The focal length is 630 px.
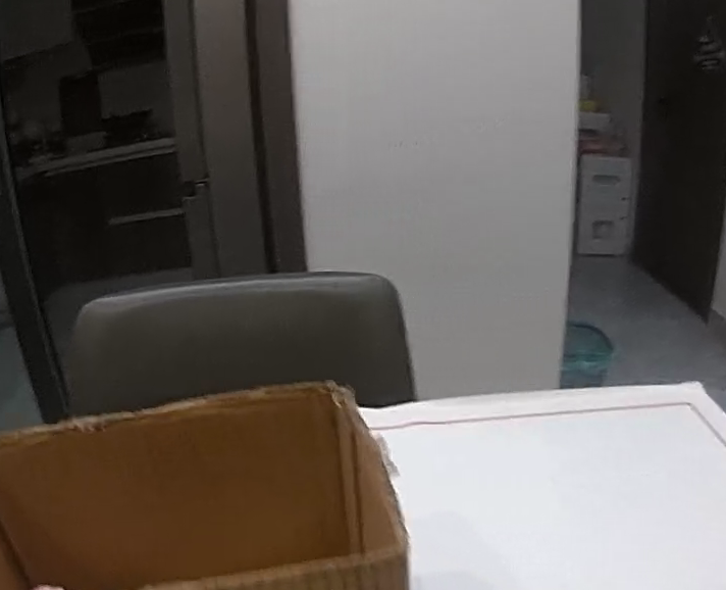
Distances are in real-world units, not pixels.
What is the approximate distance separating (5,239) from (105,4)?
2.293 meters

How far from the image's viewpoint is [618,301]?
9.332 feet

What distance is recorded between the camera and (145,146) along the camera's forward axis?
3148mm

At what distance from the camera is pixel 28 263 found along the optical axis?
1454mm

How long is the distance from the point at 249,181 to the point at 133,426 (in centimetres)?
125.1

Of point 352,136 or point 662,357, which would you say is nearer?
point 352,136

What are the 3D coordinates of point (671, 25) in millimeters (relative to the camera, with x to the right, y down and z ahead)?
(1544, -1509, 2812)

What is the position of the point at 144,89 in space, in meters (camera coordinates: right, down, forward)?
(-1.243, -1.241, 3.372)

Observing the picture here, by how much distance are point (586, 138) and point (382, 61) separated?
2.647m

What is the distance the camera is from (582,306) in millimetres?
2780

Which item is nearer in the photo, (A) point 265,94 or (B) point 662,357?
(A) point 265,94

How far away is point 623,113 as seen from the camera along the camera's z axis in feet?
11.113

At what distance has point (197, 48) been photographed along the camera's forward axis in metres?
1.432

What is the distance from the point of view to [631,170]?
3.320m

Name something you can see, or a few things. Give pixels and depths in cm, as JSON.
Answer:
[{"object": "grey chairs", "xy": [240, 335], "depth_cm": 64.5}]

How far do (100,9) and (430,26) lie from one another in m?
2.676

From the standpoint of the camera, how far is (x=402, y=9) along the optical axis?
1.200 metres

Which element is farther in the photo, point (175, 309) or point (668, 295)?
point (668, 295)
